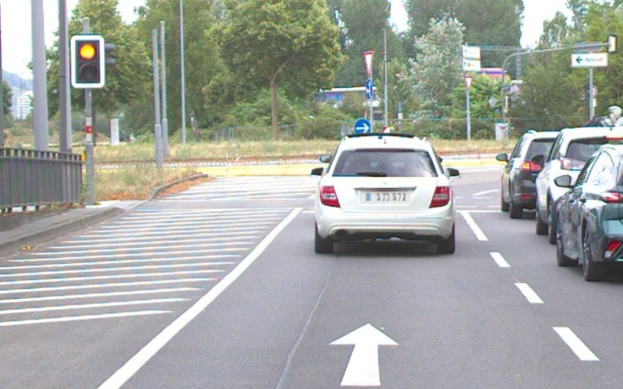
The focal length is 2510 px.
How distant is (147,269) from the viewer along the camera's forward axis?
27.5m

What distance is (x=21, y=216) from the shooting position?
3450cm

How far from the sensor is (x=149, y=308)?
21.6m

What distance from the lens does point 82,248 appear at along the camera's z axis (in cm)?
3210

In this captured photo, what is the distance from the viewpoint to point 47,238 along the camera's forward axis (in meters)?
32.3

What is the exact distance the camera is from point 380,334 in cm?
1883

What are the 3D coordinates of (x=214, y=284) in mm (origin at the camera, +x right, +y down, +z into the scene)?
(-951, 873, 24672)

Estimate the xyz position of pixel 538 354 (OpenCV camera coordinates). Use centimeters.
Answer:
(155, 109, 1711)

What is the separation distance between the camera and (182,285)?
24.5m

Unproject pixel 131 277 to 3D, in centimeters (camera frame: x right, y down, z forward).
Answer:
(-186, 85, 2612)

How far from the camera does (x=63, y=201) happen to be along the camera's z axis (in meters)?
39.1

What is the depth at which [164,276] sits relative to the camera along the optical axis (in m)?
26.0
